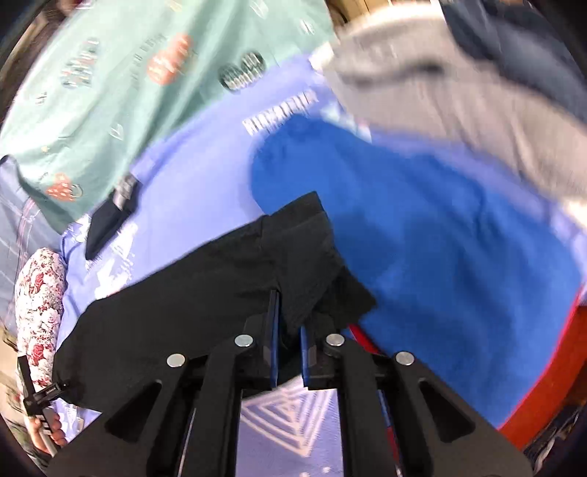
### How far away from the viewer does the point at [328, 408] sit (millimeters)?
Roughly 124 millimeters from the viewpoint.

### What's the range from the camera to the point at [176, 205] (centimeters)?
38.9 centimeters.

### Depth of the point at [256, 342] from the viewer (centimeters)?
7.8 centimeters from the camera.

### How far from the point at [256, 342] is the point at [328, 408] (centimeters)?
That's roughly 10.0 centimeters.

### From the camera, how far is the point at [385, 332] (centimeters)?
It's roughly 13.7 centimeters from the lens.

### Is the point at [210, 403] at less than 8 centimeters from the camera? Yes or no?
yes

